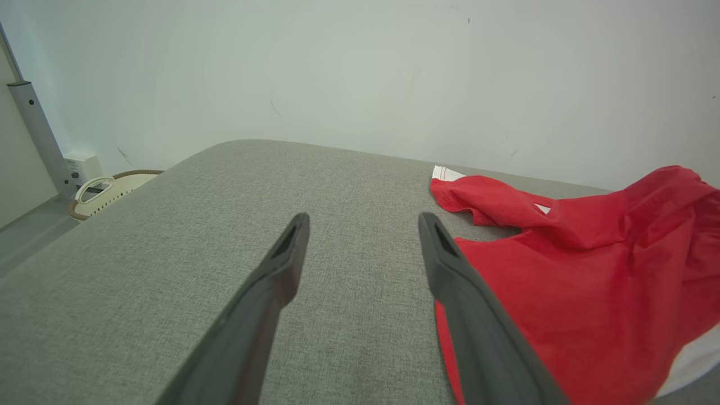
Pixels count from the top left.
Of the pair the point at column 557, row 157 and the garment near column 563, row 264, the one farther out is the point at column 557, row 157.
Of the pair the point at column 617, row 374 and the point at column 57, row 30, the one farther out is the point at column 57, row 30.
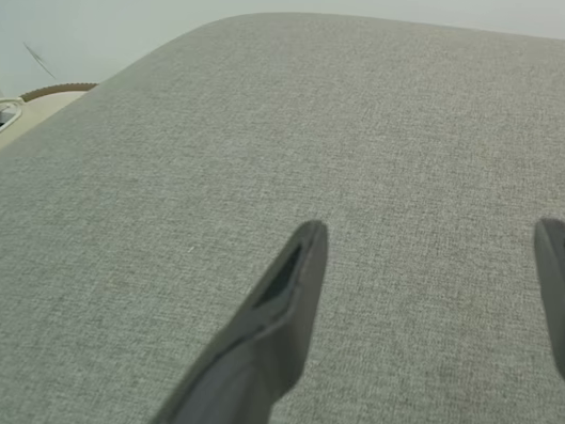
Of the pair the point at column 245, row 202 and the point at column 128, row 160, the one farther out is the point at column 128, row 160.
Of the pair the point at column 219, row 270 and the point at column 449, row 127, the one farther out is the point at column 449, row 127.
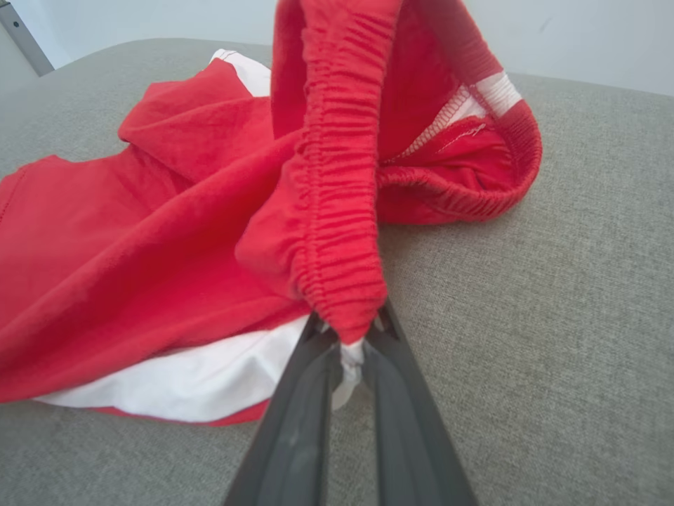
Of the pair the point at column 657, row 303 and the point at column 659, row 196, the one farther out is the point at column 659, row 196.
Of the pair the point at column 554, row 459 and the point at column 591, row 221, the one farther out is the point at column 591, row 221.
